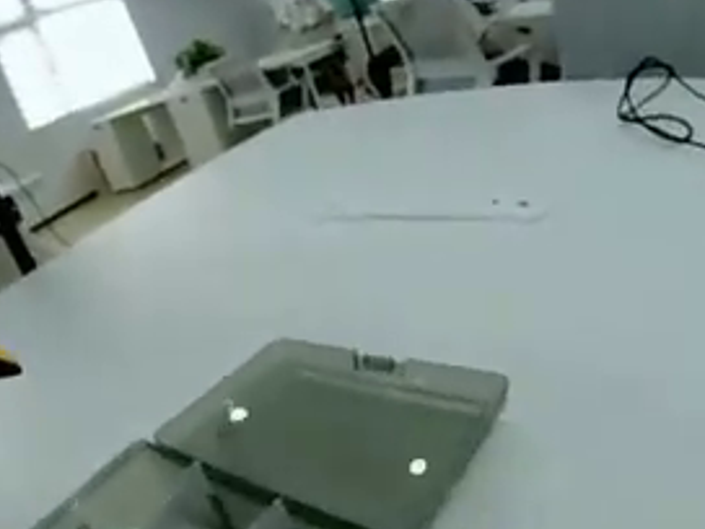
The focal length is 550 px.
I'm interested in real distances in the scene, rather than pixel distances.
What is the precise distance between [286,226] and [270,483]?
0.420 m

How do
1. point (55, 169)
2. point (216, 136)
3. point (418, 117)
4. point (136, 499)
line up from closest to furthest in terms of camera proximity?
point (136, 499), point (418, 117), point (216, 136), point (55, 169)

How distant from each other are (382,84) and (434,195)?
11.553 feet

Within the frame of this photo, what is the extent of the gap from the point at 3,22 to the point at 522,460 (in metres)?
5.372

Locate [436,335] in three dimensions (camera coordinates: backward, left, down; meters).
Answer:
(-0.375, -0.059, 0.048)

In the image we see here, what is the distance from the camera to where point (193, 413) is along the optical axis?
0.975 ft

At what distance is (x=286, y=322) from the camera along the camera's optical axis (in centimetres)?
44.1

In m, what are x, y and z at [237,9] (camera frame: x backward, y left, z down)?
(-5.874, 1.193, -3.024)

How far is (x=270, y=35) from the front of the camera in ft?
20.283

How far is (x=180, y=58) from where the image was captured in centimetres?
388.4

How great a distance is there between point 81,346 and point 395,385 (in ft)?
1.142

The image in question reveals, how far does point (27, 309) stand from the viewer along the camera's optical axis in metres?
0.628

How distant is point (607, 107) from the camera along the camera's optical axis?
0.759 metres

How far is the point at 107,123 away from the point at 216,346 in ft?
14.705

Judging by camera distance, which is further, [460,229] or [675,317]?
[460,229]

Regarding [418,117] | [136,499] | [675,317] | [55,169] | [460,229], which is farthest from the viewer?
[55,169]

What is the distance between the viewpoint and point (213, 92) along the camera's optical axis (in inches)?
142.87

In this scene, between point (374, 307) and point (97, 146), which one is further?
point (97, 146)

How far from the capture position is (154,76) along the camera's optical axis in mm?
5141

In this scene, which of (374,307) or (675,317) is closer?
(675,317)

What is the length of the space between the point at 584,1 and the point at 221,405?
3.423ft

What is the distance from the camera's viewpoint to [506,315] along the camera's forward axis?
37.5cm

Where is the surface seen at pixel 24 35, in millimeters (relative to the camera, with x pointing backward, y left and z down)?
(-4080, 2856, -2218)
